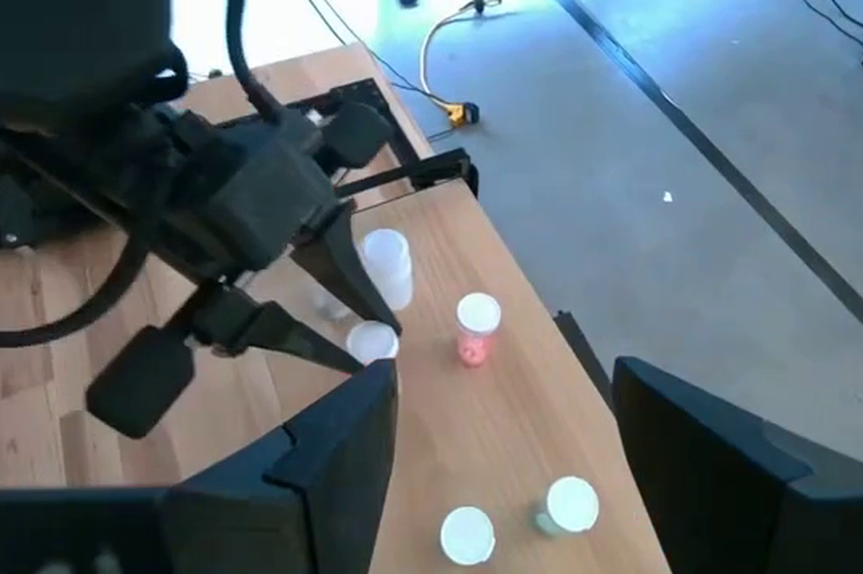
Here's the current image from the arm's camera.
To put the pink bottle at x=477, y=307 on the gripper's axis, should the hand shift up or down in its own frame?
down
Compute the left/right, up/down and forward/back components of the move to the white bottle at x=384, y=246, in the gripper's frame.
left by 6.4 cm / down by 3.7 cm / forward by 23.2 cm
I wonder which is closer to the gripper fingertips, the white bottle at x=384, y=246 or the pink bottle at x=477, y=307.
the pink bottle
